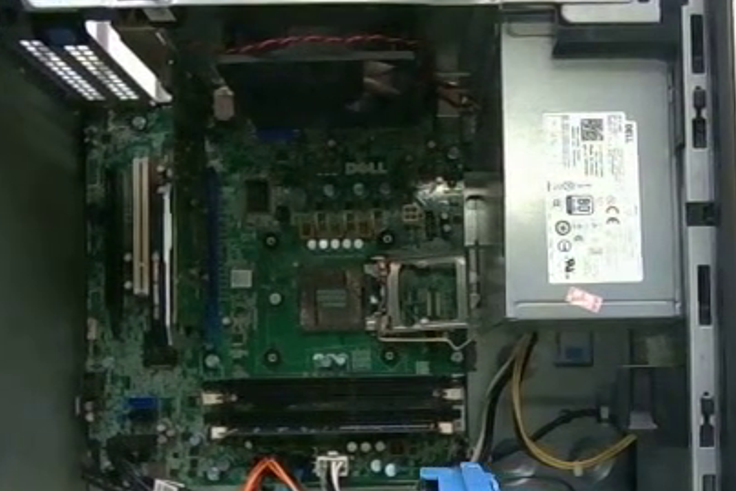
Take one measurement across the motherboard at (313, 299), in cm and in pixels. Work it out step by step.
Real span ≈ 24.3 cm
Edge pixels: (87, 294), (469, 304)
Span in the image = √((469 - 87)² + (304 - 294)²) = 382 px
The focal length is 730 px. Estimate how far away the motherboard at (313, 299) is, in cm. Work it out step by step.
Depth = focal length · real span / span in the image = 730 · 24.3 / 382 = 46.4 cm
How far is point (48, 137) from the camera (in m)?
0.420
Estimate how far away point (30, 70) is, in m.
0.394
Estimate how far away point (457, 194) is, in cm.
46.6
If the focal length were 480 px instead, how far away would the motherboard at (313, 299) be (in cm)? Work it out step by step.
Depth = focal length · real span / span in the image = 480 · 24.3 / 382 = 30.5 cm
